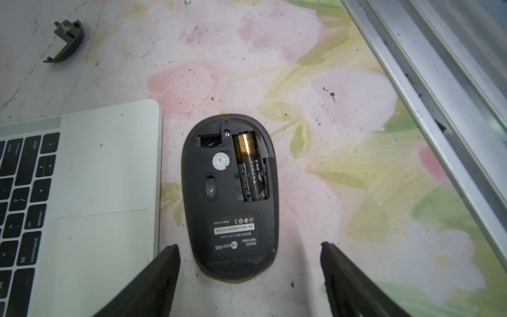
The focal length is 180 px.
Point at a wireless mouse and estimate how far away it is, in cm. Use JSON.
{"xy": [230, 197], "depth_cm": 10.5}
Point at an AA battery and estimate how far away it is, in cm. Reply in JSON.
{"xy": [251, 164], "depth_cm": 11.0}
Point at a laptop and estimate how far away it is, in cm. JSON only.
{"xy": [109, 154], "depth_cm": 14.3}
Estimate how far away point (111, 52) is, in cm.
18.3
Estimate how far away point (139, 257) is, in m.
0.122
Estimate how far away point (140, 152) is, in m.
0.140
